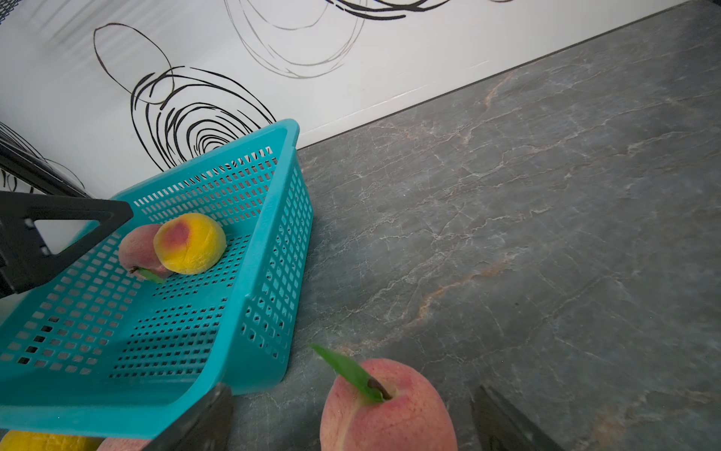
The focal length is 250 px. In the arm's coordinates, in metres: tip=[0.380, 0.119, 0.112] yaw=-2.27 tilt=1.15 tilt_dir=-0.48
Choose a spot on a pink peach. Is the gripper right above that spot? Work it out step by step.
Pink peach: at (389, 414)
Spot straight below the gripper: (399, 386)
Error right in the image: about -0.002 m
Error up in the image: about -0.011 m
Image right, in the arm's axes = (cos(yaw), sin(yaw)) = (cos(-2.27), sin(-2.27)) = (-0.644, -0.765)
Image up, in the arm's axes = (-sin(yaw), cos(yaw)) = (0.765, -0.644)
Move = error right * image right + error up * image up = -0.002 * (-0.644, -0.765) + (-0.011) * (0.765, -0.644) = (-0.007, 0.009) m
New position = tip + move = (0.380, 0.119) + (-0.007, 0.009) = (0.373, 0.128) m
Length of the move = sqrt((-0.007)^2 + 0.009^2) = 0.011 m
Lined up (within 0.02 m)? 0.011 < 0.02, so yes
